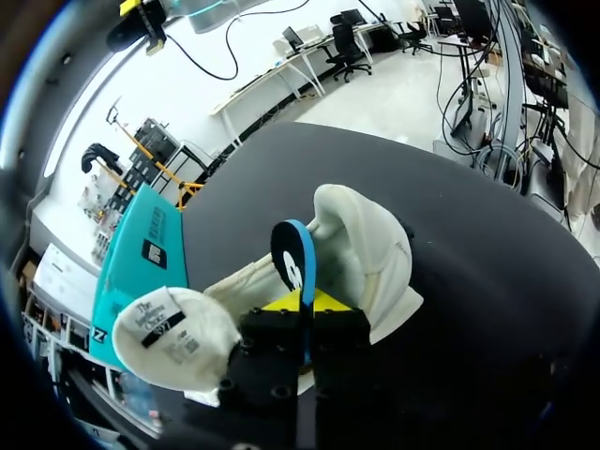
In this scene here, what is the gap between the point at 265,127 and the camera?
0.54m

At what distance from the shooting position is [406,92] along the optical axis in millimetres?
1664

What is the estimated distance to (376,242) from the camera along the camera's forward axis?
0.10m

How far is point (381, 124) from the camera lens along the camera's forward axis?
1.55 meters

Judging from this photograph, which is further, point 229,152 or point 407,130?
point 229,152

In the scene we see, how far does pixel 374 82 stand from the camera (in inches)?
83.06

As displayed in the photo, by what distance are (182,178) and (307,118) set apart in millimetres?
2038

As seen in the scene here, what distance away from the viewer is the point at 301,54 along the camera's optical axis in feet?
6.85

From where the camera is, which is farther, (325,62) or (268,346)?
(325,62)

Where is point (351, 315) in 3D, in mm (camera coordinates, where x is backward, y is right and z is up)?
(-77, 19, -42)

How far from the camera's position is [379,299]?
0.09 meters

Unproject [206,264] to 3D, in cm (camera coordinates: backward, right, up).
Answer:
(-30.9, -17.6, -8.1)

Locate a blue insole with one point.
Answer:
(293, 258)

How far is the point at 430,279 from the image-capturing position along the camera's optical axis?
144mm

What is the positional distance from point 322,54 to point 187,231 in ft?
11.77

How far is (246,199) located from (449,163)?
0.34 meters

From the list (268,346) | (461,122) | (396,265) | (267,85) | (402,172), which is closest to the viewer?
(268,346)

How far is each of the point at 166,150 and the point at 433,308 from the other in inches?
107.03

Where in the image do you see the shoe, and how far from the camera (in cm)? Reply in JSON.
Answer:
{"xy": [370, 258], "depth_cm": 9.7}
